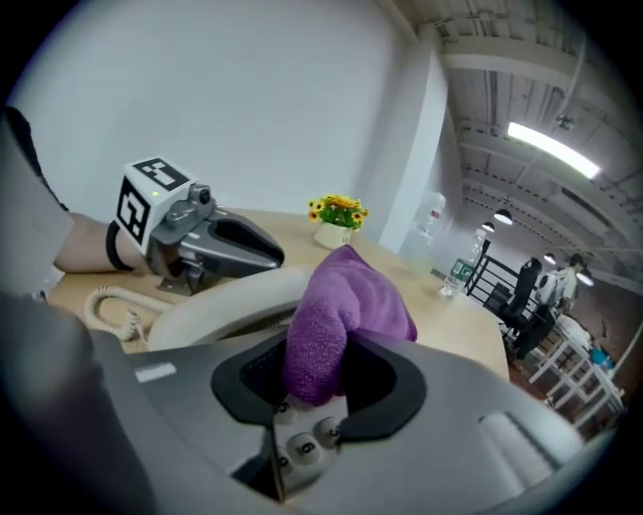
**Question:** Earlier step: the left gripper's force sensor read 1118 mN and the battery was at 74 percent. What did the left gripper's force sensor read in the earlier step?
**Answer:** The left gripper's force sensor read 1118 mN.

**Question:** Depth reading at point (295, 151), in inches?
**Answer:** Close to 27.7in.

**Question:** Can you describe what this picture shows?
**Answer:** A gripper holds a purple cloth over a white corded telephone on a wooden table, with a second hand-held gripper on the left and a person in the background on the right.

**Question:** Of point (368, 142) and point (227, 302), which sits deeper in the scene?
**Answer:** point (368, 142)

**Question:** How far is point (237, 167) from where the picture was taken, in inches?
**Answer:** Estimated at 23.2in.

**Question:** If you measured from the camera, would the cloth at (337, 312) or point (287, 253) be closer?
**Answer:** The nearer one is the cloth at (337, 312).

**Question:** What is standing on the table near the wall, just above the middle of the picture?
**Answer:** A small pot of yellow flowers

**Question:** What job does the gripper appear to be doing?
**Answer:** Wiping a telephone

